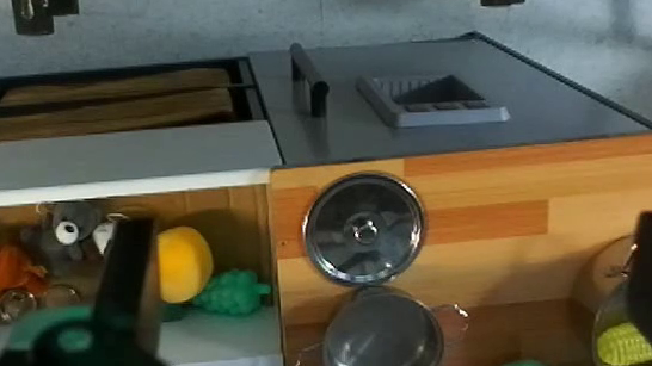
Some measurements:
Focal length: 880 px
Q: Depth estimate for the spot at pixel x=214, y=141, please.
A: 33 inches, roughly.
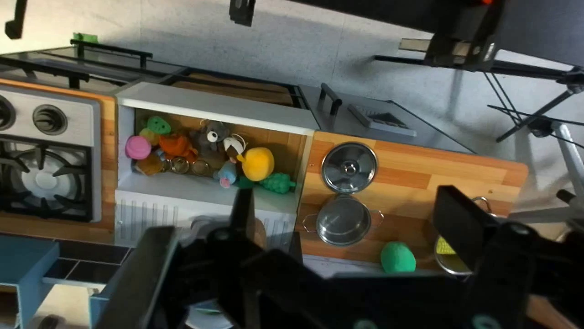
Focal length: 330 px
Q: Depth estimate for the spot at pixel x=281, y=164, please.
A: 27 inches, roughly.
